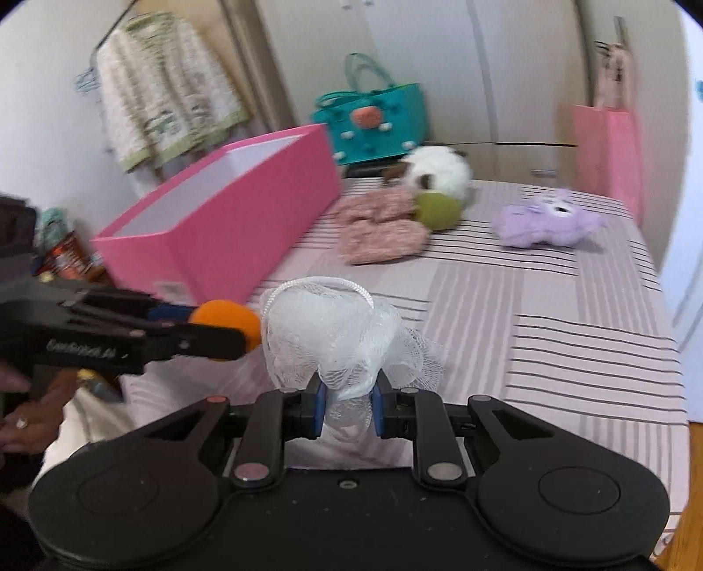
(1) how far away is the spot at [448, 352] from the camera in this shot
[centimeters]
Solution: 21.7 centimeters.
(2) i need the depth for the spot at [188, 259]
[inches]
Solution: 9.9 inches.
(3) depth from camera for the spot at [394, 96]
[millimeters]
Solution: 770 millimeters.
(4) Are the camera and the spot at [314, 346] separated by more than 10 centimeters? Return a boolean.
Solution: True
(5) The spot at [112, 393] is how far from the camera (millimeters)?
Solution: 895 millimeters.
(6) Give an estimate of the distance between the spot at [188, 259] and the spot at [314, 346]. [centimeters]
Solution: 17.4 centimeters.
